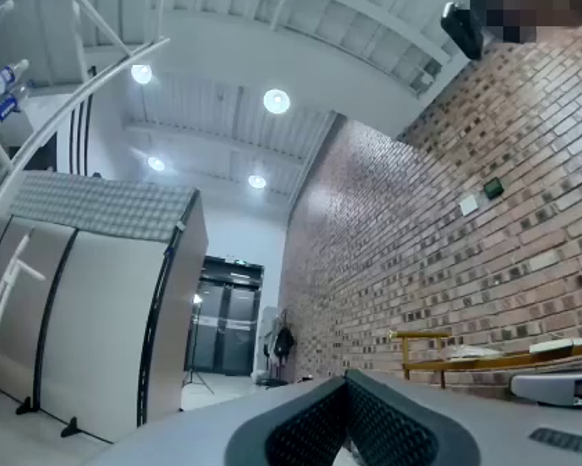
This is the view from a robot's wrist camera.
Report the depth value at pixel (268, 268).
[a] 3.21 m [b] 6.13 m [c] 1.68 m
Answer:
b
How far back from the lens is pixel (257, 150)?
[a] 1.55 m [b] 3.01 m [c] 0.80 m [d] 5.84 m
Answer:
d
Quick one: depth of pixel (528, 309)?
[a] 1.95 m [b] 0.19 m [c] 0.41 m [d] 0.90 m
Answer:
c
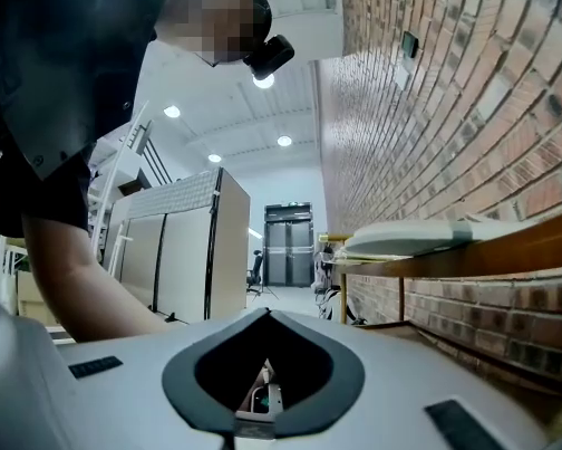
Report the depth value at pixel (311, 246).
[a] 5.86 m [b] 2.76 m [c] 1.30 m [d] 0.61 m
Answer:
a
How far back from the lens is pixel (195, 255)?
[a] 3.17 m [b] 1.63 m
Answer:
b
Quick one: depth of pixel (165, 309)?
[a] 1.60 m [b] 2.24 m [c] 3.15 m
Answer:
a
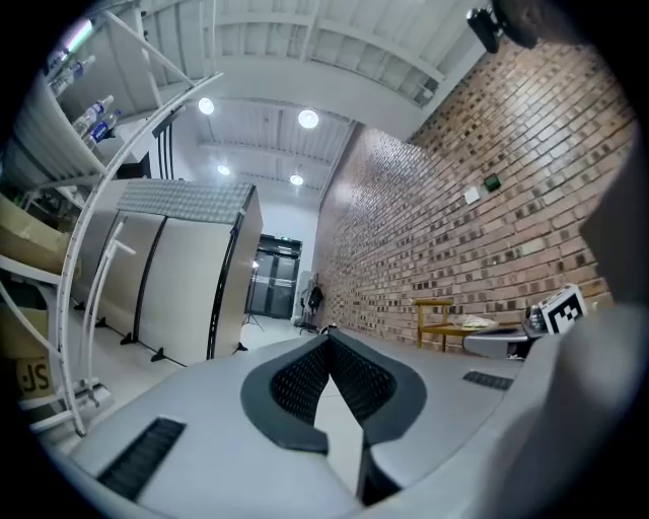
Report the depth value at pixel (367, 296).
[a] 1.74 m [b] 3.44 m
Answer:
a
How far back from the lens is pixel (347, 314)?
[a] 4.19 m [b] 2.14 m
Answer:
b
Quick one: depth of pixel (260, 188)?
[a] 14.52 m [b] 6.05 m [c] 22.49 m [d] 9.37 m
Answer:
b
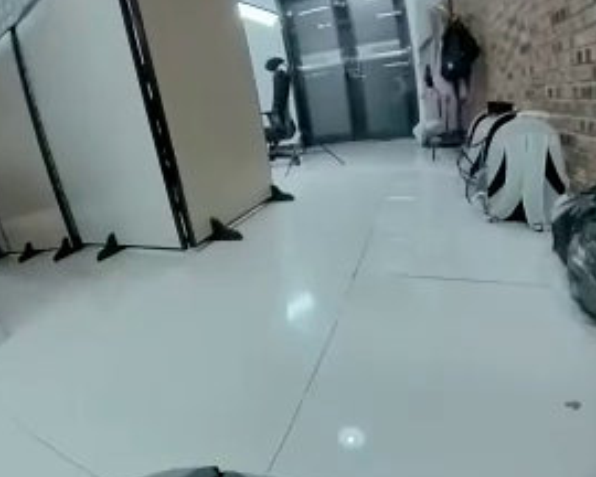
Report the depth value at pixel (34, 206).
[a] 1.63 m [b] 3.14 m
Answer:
a
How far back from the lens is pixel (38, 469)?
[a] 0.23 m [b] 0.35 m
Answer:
b
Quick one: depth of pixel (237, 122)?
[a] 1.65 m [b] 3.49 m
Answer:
a
